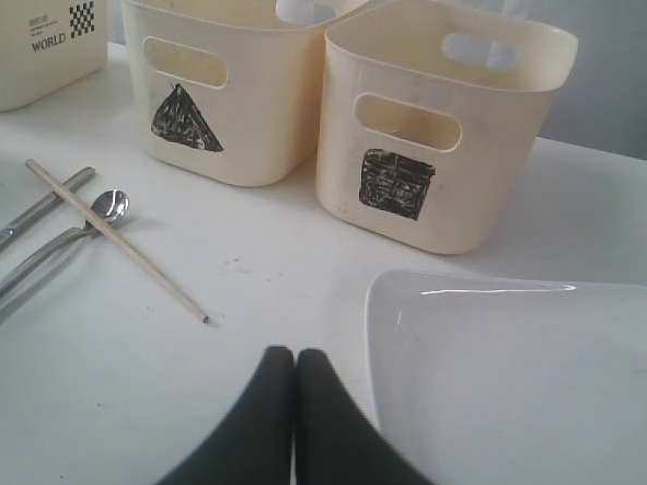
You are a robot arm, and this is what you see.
left or right to line up w/ the plate at (x=516, y=373)? Right.
distance from camera to the plate at (x=516, y=373), in millimetres? No need to be exact. Roughly 340 mm.
